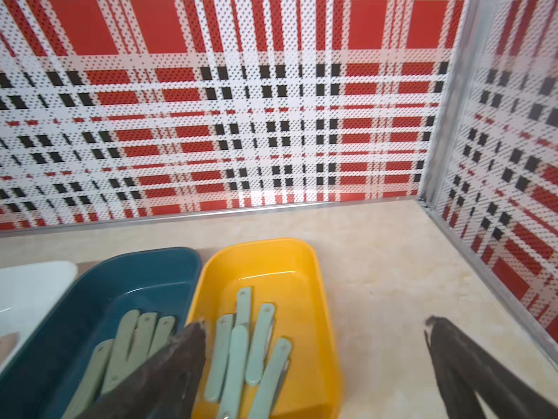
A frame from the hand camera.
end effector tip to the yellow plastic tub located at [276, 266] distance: 13 in
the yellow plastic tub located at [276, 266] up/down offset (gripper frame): 7 in down
